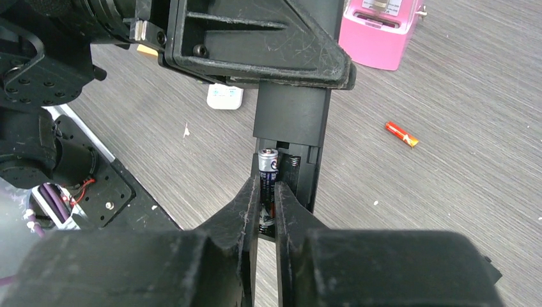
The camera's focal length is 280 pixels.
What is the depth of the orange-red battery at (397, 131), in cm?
33.3
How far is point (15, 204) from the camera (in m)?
0.42
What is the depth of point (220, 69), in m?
0.13
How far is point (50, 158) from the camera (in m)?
0.32
